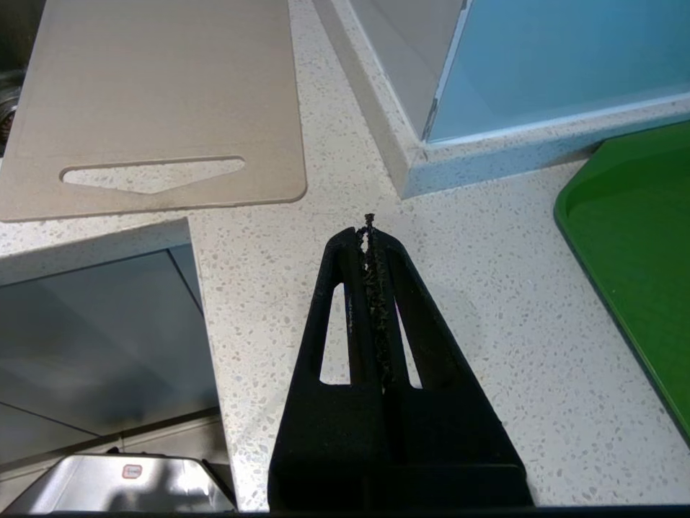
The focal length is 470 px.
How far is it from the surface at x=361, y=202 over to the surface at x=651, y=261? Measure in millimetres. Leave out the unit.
210

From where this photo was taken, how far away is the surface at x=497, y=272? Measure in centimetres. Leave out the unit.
31.1

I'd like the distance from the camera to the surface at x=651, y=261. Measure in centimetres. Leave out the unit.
33.6

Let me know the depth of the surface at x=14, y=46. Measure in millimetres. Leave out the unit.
627

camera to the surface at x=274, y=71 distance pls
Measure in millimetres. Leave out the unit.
381

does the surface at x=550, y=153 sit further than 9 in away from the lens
Yes.

